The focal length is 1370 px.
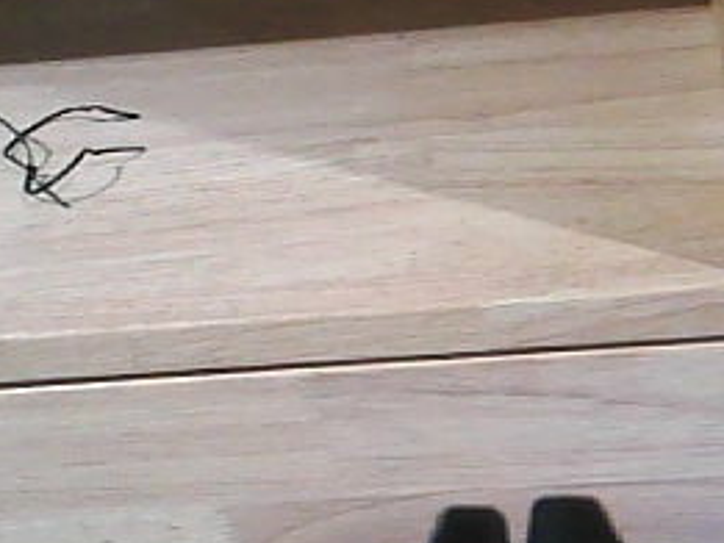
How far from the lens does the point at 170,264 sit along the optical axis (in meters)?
0.418

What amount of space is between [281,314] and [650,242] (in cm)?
10.6

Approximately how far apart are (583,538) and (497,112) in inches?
14.35

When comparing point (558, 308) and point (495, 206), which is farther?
point (495, 206)

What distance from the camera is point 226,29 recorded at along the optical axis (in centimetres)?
55.6

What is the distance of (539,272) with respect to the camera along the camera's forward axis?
0.382m

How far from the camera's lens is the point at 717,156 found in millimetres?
416

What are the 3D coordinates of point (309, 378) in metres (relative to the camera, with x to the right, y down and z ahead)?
(-0.015, 0.031, 0.395)

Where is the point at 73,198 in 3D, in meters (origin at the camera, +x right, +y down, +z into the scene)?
(-0.093, -0.024, 0.459)

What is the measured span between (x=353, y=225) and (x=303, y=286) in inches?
1.23

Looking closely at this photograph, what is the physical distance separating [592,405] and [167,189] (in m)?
0.158

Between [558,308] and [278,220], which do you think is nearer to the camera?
[558,308]

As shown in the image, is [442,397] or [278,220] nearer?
[442,397]

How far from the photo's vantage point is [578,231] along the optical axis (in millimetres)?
396

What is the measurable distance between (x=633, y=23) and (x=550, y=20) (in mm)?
33

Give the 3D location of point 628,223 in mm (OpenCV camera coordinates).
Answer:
(77, -14, 394)

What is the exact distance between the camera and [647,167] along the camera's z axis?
416mm

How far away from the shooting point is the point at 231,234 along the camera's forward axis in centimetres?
42.5

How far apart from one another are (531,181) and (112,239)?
130 mm

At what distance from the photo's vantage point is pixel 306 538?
435 millimetres

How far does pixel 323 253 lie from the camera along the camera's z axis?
0.408 metres
